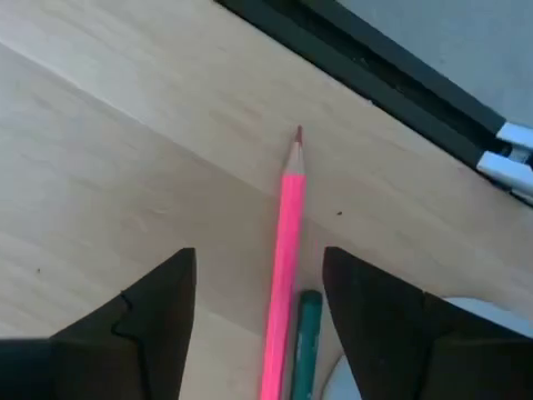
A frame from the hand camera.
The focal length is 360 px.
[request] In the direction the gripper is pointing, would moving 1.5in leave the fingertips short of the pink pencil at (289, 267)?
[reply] No.
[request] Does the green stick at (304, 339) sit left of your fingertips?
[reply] No.
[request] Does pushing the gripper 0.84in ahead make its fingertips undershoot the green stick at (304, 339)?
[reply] No.
